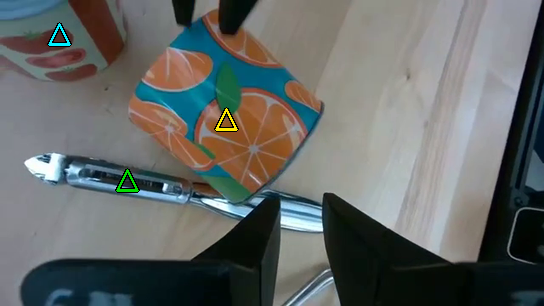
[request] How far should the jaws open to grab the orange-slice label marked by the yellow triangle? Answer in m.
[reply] 0.062
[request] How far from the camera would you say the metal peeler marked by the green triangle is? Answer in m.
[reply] 0.131
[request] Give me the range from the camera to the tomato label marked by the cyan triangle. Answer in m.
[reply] 0.098
